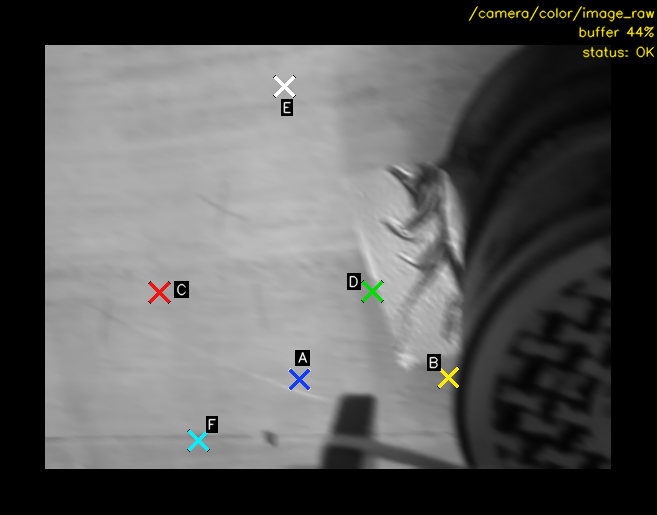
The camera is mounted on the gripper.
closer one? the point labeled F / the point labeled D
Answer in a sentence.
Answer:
Checking the point labeled F against the point labeled D, the one with less depth is the point labeled D.
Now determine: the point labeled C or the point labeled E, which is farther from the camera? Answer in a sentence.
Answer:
Out of the point labeled C and the point labeled E, the one further from the camera is the point labeled C.
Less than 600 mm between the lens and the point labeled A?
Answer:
Yes.
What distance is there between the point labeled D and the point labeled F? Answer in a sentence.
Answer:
A string stretched from the point labeled D to the point labeled F would measure 102 mm.
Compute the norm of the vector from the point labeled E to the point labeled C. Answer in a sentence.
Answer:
The distance separating the point labeled E and the point labeled C is roughly 93 mm.
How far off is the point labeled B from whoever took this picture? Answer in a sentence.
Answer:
In this image, the depth of the point labeled B is roughly 268 mm.
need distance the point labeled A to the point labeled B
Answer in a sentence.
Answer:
Measured point to point, the point labeled A and the point labeled B are 58 mm apart.
